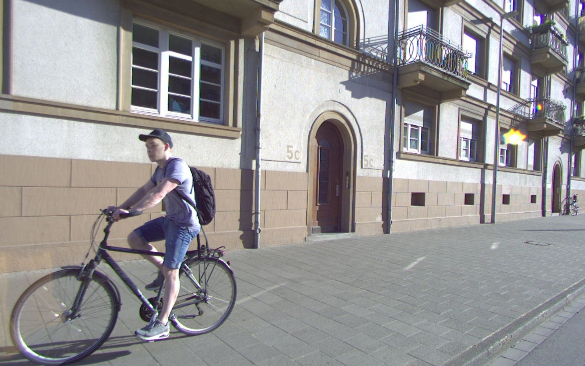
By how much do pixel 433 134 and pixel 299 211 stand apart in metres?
6.46

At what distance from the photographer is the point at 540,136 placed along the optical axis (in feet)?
62.8

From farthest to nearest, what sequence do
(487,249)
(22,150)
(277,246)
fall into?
1. (487,249)
2. (277,246)
3. (22,150)

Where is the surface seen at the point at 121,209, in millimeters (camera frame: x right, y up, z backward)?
(-1423, -216, -3041)

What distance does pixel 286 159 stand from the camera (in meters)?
8.24

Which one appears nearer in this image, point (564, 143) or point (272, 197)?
point (272, 197)

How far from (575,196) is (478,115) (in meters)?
13.4

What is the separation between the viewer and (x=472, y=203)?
46.0ft

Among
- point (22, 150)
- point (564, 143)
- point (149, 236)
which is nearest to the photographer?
point (149, 236)

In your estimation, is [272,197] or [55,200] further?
[272,197]

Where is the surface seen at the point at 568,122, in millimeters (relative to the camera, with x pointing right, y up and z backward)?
(16469, 3466, -21798)

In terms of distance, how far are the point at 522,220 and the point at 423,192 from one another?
6673mm

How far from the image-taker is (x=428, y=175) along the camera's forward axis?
39.4 feet

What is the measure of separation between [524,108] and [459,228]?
29.5 ft

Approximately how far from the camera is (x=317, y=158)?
9277 mm

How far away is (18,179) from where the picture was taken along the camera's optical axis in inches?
203

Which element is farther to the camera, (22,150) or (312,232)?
(312,232)

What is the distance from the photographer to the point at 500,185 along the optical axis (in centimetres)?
1567

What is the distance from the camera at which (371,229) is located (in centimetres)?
1013

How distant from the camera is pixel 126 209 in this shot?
121 inches

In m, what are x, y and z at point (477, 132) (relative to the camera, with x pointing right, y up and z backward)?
(7.37, 1.93, -14.58)

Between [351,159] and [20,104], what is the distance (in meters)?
7.05

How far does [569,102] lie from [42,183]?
2631cm
